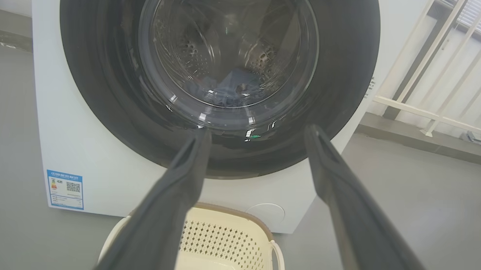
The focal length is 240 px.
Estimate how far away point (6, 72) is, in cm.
86.3
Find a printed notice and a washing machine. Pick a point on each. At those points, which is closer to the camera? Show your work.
Printed notice: pixel (64, 183), depth ≈ 47.4 cm
Washing machine: pixel (224, 26), depth ≈ 39.2 cm
Comparison: 39.2 < 47.4
Closer to the camera: washing machine
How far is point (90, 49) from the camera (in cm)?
33.6
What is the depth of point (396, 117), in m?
1.85
